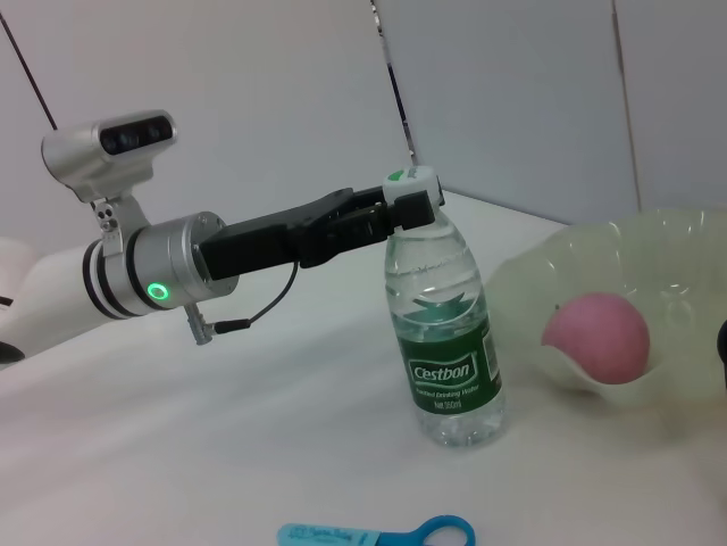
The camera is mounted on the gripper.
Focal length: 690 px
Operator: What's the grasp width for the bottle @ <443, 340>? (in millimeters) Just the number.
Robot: 56
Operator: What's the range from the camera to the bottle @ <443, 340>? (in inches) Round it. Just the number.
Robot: 16
